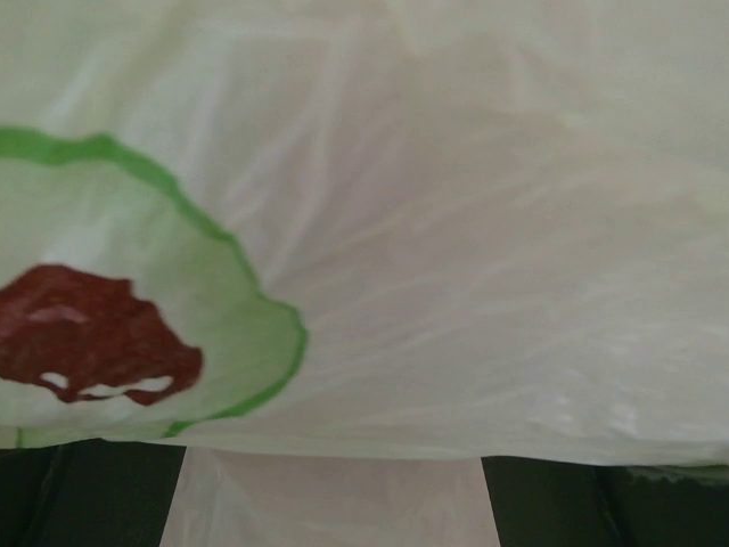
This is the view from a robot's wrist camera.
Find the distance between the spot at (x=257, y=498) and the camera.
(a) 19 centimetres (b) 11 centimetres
(a)
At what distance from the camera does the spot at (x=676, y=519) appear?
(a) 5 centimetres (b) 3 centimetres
(a)
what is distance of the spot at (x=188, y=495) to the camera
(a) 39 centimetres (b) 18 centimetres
(b)
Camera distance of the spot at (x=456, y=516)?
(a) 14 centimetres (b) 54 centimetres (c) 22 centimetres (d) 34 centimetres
(c)
